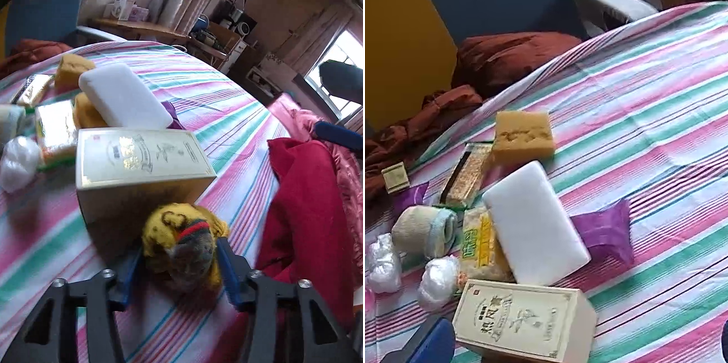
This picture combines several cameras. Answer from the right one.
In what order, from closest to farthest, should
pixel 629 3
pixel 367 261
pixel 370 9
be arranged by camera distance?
pixel 367 261
pixel 629 3
pixel 370 9

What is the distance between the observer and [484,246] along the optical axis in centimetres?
31.1

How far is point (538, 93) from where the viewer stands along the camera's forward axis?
0.485 m

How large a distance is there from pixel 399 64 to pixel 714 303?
1024mm

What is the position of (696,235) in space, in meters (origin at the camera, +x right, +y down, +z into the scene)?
(0.124, 0.043, 0.251)

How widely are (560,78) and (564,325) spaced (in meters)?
0.387

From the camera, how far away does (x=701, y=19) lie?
0.472m

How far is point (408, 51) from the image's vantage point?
895 mm

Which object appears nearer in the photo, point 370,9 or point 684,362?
point 684,362

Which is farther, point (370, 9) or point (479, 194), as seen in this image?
point (370, 9)

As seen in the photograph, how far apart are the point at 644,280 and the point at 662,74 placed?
0.290 m

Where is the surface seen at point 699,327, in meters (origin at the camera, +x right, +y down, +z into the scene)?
(0.109, 0.104, 0.202)

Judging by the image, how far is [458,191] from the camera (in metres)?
0.380

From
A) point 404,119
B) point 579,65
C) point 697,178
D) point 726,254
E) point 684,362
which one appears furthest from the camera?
point 404,119

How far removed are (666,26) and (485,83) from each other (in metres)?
0.377

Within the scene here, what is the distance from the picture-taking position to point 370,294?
350 millimetres

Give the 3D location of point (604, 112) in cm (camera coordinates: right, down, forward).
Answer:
(7.1, -8.8, 40.3)

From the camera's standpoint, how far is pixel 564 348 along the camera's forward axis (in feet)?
0.603

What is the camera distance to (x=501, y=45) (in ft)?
2.227

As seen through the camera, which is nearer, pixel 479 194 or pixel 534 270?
pixel 534 270

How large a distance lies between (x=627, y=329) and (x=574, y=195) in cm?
15.0

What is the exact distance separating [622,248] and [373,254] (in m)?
0.286

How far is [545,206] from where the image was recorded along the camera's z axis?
262mm
